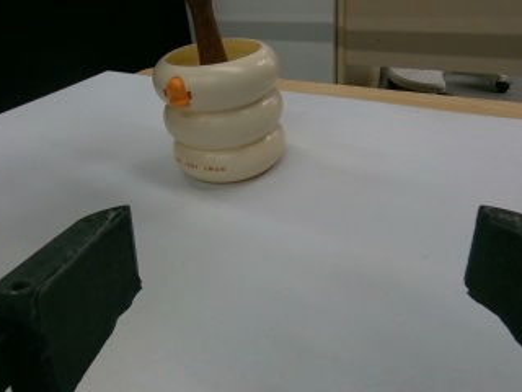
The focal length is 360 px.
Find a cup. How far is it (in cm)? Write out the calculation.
Location: (221, 111)
Endpoints: (165, 121), (283, 101)
Size in pixels = √((283 − 165)² + (121 − 101)²) = 120 px
True size ≈ 9.8 cm
Distance from the camera = focal length × true size ÷ size in pixels = 360 × 9.8 ÷ 120 = 29.4 cm
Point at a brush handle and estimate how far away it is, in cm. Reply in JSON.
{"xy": [204, 28], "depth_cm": 27.9}
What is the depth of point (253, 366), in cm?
17.4
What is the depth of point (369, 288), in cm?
20.6
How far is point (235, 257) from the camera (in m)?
0.236
